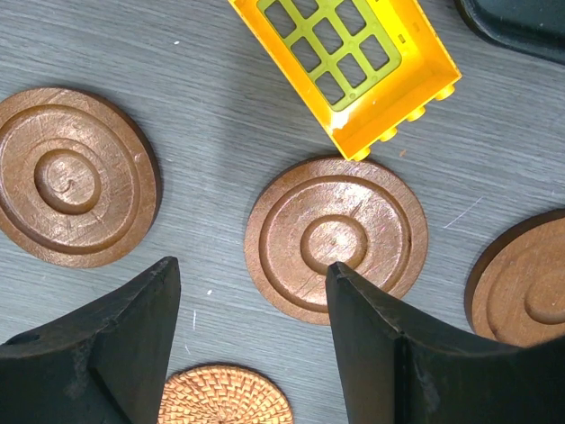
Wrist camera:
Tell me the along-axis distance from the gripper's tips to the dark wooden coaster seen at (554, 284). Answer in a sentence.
Projected onto the approach axis, the distance from the fingertips to the dark wooden coaster seen at (554, 284) comes to 1.6in.
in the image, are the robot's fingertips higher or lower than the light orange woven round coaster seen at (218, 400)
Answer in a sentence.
In the image, the robot's fingertips appear higher than the light orange woven round coaster seen at (218, 400).
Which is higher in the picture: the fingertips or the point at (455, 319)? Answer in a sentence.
The fingertips are higher in the picture.
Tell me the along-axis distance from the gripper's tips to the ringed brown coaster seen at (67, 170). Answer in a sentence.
Projected onto the approach axis, the distance from the fingertips to the ringed brown coaster seen at (67, 170) comes to 3.5in.
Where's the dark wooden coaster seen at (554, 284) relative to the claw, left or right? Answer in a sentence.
In this image, the dark wooden coaster seen at (554, 284) sits on the gripper's right.
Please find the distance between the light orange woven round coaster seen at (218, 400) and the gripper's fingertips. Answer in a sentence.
Measured at the fingertips, my distance to the light orange woven round coaster seen at (218, 400) is 7.1in.
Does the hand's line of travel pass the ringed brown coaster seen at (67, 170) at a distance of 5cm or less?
no
